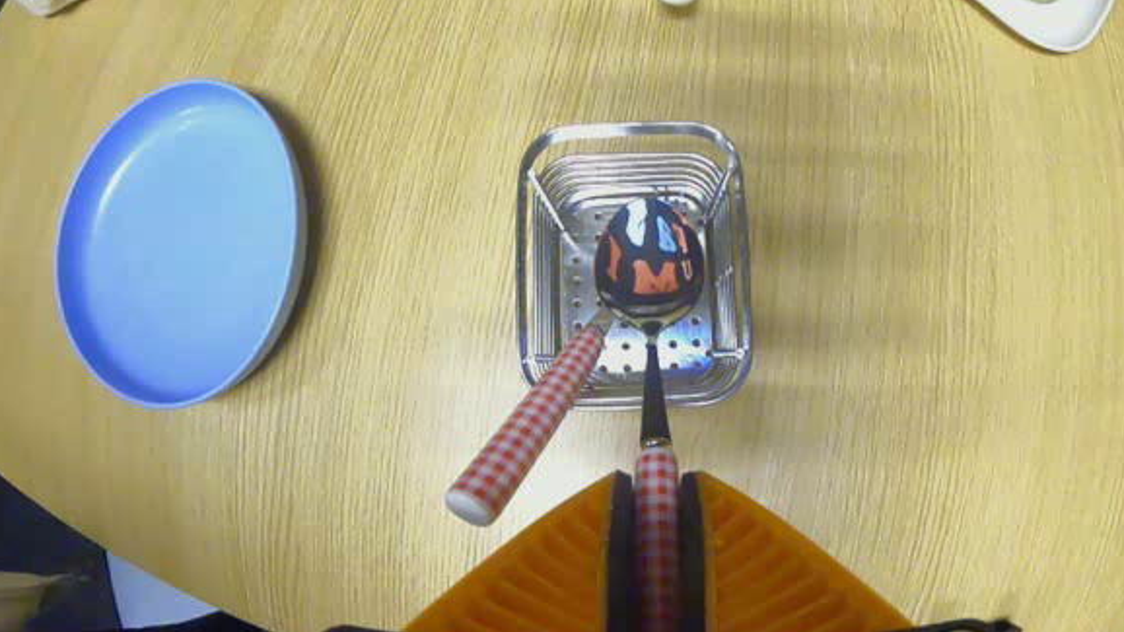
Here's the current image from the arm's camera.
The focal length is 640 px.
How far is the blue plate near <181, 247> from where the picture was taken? 29.8 cm
